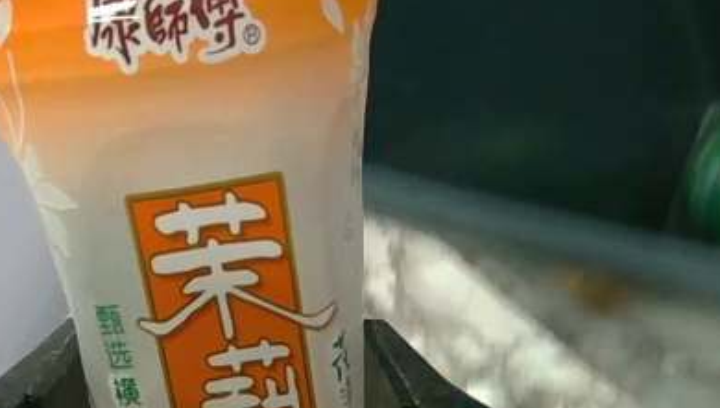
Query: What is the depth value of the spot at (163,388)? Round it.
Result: about 11 centimeters
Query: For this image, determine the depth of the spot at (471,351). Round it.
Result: about 56 centimeters
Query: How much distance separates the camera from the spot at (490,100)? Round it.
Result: about 32 centimeters
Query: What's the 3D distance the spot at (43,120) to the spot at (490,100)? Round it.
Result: about 25 centimeters
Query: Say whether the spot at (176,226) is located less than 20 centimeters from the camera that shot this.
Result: yes
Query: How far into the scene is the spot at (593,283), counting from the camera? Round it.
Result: about 21 centimeters
